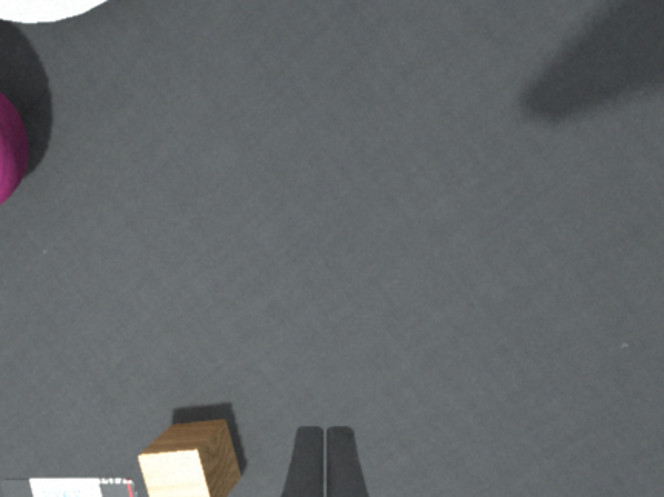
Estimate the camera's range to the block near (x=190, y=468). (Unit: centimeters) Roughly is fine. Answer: 28
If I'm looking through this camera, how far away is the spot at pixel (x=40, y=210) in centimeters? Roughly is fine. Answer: 31
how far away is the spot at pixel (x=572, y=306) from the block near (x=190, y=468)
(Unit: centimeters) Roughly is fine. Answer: 17
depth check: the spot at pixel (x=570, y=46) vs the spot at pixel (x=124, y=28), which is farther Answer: spot at pixel (x=124, y=28)
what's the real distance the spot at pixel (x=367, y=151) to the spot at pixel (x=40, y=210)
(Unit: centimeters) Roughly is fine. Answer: 17
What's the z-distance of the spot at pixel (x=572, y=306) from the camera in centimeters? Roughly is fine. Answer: 26
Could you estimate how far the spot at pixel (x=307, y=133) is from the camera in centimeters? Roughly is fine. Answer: 27
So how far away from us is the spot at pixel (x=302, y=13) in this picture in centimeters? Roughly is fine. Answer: 26
